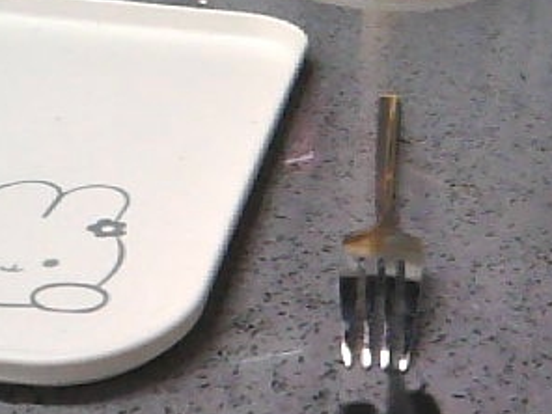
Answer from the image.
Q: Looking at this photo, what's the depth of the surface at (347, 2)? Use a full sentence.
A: The surface at (347, 2) is at a depth of 515 mm.
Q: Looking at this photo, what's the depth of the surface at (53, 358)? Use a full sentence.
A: The surface at (53, 358) is at a depth of 215 mm.
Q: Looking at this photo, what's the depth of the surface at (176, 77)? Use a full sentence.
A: The surface at (176, 77) is at a depth of 402 mm.
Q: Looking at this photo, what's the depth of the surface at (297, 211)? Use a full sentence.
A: The surface at (297, 211) is at a depth of 305 mm.
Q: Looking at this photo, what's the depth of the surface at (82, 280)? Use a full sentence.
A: The surface at (82, 280) is at a depth of 266 mm.
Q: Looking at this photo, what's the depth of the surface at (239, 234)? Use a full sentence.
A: The surface at (239, 234) is at a depth of 292 mm.
